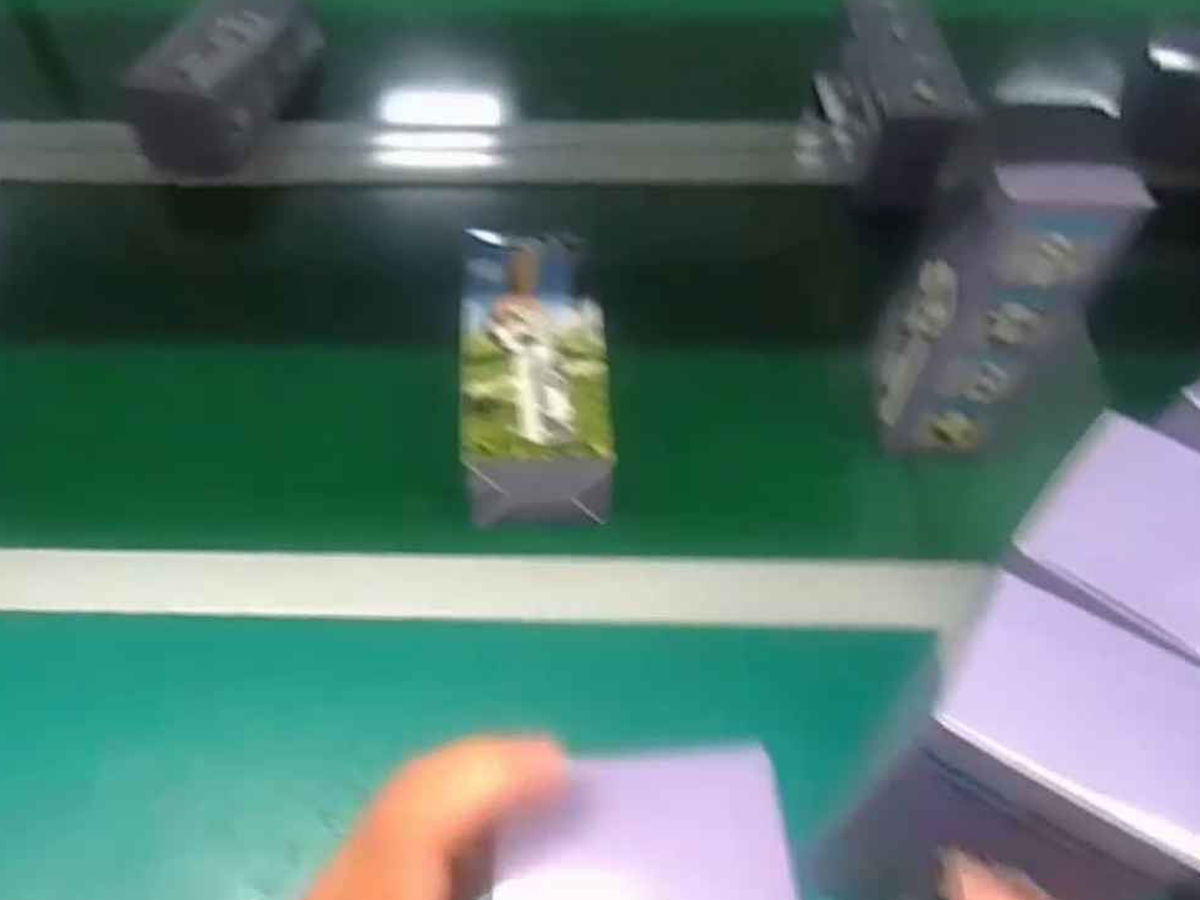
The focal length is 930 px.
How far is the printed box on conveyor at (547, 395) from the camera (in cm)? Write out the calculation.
Edge pixels: (542, 233), (542, 520)
Actual size ≈ 17.8 cm
Size in pixels = 520 − 233 = 287 px
Distance from the camera = focal length × actual size / size in pixels = 930 × 17.8 / 287 = 57.7 cm
